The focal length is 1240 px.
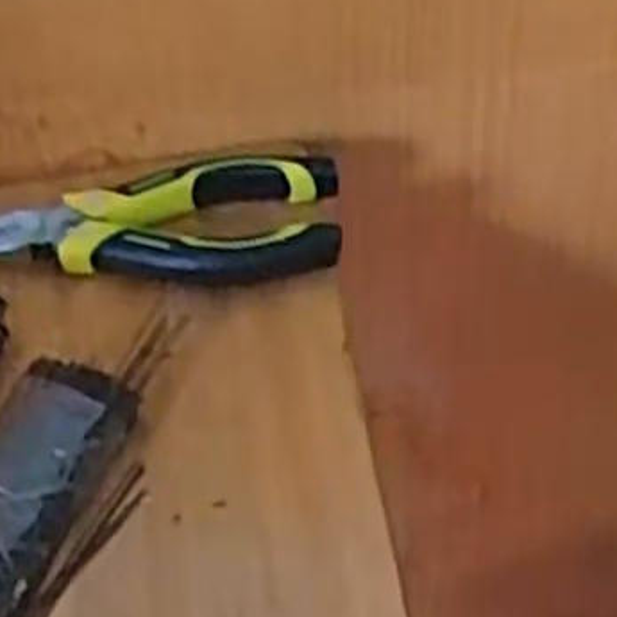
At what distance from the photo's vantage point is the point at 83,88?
1.496 feet

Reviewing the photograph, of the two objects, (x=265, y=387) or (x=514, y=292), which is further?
(x=514, y=292)

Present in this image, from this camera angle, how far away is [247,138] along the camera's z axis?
1.577 feet

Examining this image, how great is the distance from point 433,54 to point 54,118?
0.141 metres

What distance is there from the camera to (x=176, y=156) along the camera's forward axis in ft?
1.577

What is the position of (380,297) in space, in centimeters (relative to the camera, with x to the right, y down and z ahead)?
(3.2, -0.4, 56.3)

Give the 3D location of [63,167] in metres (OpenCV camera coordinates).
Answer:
(-0.095, -0.055, 0.479)

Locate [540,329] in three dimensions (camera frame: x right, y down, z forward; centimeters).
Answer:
(10.7, 1.0, 58.5)

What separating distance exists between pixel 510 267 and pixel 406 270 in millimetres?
44

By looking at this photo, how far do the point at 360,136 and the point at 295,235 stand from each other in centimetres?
8.2

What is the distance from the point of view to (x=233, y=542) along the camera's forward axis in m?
0.356

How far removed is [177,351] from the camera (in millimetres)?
395

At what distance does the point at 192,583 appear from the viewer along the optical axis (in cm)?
34.7

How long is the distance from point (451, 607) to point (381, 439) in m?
0.176

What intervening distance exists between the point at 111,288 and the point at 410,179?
0.452 ft

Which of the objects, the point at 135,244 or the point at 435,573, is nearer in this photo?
the point at 135,244

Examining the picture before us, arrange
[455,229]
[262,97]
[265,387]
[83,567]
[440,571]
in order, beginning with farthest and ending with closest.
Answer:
[440,571]
[455,229]
[262,97]
[265,387]
[83,567]

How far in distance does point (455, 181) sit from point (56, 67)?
0.163m

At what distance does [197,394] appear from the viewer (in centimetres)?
38.9

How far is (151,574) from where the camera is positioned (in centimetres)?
35.0

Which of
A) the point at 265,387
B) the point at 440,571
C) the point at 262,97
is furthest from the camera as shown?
the point at 440,571

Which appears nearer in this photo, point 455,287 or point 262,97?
point 262,97

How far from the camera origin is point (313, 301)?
0.412 m
